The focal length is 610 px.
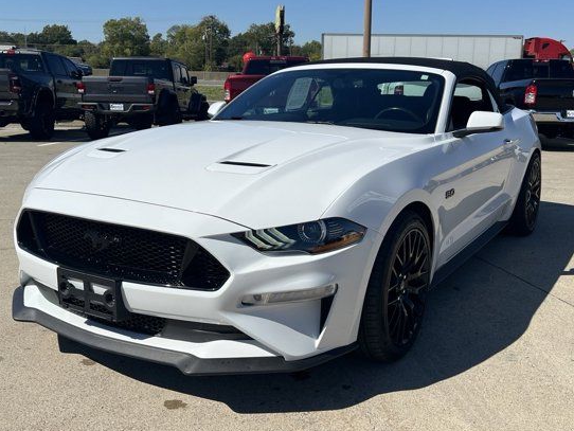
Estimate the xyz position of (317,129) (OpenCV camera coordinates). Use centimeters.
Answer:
(18, -52, 370)

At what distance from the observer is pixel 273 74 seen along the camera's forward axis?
16.1 ft

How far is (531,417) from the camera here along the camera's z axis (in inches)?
105

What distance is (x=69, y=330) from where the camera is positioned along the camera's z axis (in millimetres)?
2800

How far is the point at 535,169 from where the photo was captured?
5.75 m

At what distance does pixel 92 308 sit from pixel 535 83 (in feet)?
36.4

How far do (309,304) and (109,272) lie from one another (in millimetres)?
882

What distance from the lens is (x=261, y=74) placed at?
14.5 metres

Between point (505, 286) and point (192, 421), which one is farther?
point (505, 286)

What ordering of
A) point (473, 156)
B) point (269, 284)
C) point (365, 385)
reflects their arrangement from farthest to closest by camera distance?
point (473, 156)
point (365, 385)
point (269, 284)

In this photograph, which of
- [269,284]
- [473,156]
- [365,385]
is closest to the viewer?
[269,284]

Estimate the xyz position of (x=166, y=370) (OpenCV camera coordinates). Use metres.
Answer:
(-0.60, 0.77, 3.09)

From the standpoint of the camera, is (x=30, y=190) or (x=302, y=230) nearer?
(x=302, y=230)

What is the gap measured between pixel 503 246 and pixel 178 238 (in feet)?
12.4

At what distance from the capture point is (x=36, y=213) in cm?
298

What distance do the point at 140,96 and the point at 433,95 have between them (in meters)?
9.89

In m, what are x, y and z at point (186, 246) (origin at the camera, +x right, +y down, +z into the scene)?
(-0.41, 0.13, 2.51)

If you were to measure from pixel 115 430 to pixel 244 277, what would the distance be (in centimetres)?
85

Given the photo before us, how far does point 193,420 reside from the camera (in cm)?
265

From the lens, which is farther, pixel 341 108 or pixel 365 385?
pixel 341 108

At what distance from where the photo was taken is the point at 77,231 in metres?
2.80

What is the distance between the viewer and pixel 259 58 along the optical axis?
596 inches

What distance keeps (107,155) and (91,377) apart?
1127 millimetres
